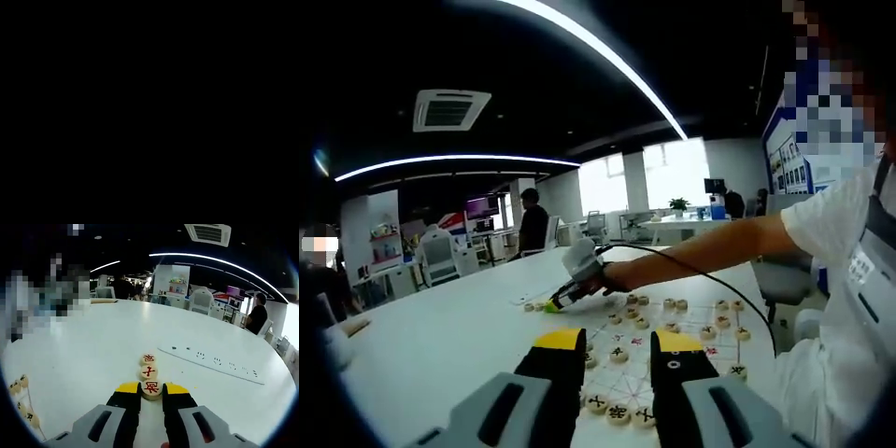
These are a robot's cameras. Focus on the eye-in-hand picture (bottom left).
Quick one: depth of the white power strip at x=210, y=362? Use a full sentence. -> The distance between the lens and the white power strip at x=210, y=362 is 7.0 inches.
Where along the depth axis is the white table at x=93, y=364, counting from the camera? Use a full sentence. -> Looking through the camera, the white table at x=93, y=364 is about 5.7 inches away.
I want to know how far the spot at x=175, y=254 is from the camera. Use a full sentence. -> The camera depth at the spot at x=175, y=254 is 107.2 inches.
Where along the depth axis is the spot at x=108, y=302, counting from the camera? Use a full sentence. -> By my estimate, the spot at x=108, y=302 is 29.5 inches from the camera.
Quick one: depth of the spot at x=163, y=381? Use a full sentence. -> From where the picture was taken, the spot at x=163, y=381 is about 5.3 inches away.
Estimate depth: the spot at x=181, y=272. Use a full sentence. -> The spot at x=181, y=272 is at a depth of 122.5 inches.
